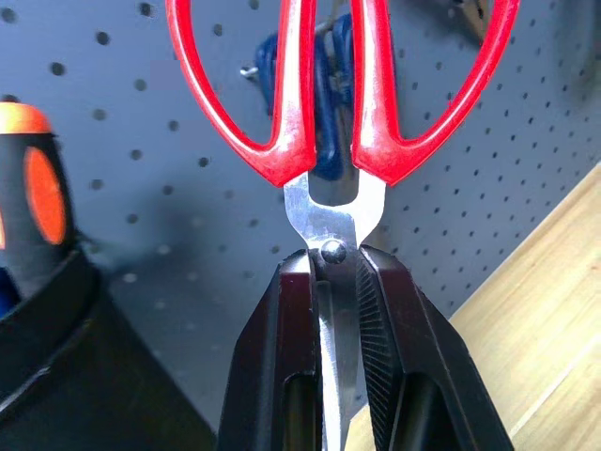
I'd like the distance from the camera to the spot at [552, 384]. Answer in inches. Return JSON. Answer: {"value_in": 10.4}
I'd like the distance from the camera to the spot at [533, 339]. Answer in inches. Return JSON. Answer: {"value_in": 11.6}
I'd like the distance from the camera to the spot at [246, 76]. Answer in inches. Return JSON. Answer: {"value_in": 7.3}
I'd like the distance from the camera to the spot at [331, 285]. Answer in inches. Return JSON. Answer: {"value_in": 3.8}
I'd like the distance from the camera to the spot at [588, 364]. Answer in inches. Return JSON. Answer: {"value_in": 10.3}
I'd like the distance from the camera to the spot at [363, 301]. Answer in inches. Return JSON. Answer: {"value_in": 3.5}
